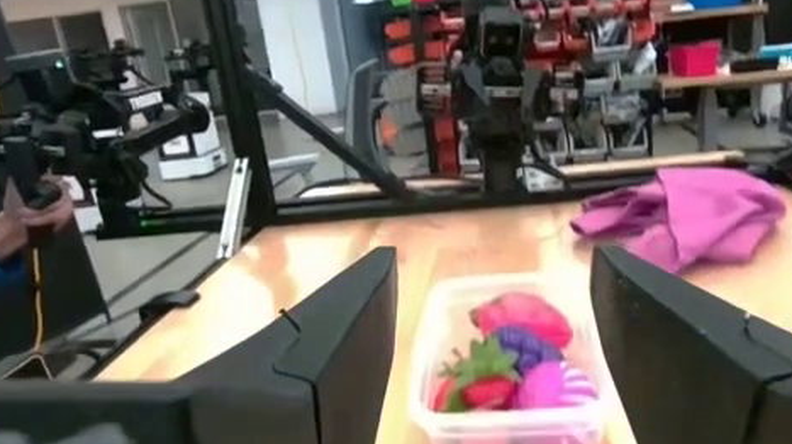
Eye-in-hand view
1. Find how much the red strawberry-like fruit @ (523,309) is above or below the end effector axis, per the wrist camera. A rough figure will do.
0.18 m down in the wrist view.
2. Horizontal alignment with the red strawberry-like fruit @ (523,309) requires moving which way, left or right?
Looks like right.
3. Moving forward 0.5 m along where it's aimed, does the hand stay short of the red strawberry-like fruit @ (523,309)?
no
